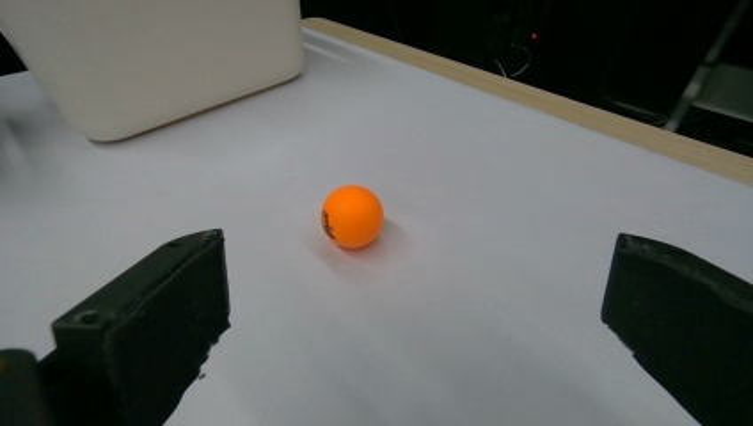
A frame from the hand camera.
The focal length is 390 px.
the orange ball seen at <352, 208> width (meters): 0.037
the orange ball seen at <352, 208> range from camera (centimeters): 23.1
